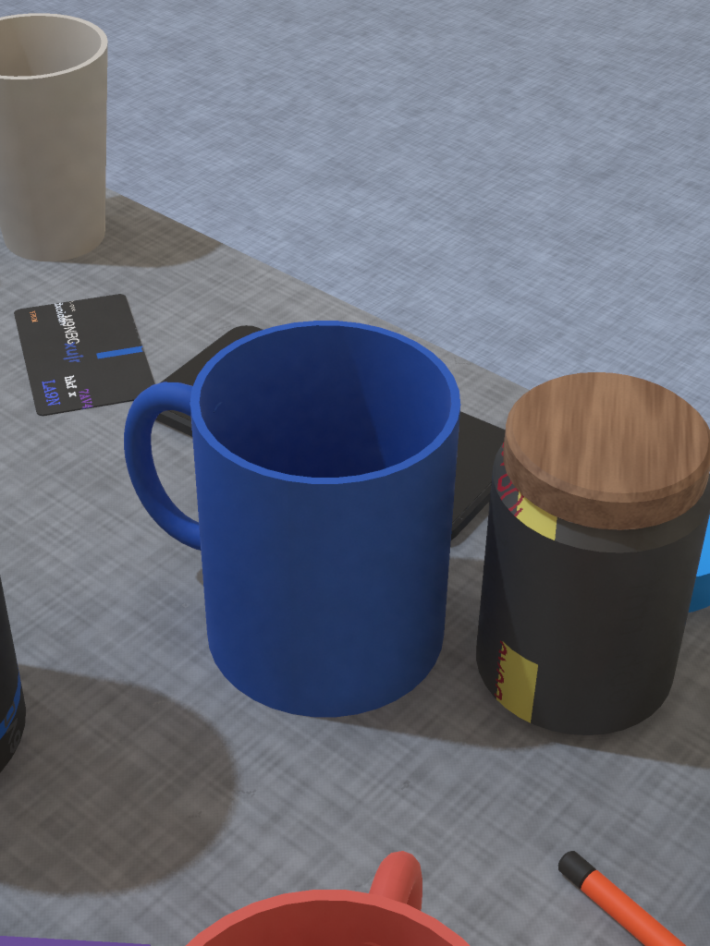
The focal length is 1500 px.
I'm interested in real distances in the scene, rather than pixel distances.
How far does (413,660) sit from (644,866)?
105 mm

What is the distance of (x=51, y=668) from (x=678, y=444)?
0.238m

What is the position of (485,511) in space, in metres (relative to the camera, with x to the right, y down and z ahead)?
(0.053, 0.016, 0.613)

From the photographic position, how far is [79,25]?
73.0cm

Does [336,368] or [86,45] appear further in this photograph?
[86,45]

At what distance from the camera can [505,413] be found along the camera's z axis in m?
0.663

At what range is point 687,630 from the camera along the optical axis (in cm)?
56.3

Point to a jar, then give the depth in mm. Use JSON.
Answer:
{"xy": [592, 551], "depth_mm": 461}

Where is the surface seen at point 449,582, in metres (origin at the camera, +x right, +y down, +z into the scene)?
(0.037, 0.042, 0.581)

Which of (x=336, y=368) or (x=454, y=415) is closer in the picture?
(x=454, y=415)

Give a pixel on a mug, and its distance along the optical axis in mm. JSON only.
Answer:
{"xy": [307, 549], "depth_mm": 476}

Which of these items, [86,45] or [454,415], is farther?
[86,45]

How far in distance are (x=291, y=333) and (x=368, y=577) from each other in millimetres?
94

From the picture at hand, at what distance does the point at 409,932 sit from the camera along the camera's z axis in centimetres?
35.4

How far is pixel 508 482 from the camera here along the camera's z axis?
48.0cm

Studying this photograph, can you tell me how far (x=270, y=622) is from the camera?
0.503m

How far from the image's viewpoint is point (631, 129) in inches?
92.77

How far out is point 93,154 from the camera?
28.65 inches

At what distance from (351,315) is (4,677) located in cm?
29.6
